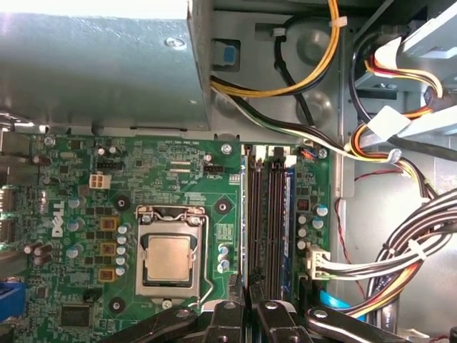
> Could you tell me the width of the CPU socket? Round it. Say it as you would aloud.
Five centimetres.
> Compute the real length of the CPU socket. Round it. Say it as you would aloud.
Seven centimetres.
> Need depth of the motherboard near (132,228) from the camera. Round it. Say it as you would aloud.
Twenty-one centimetres.
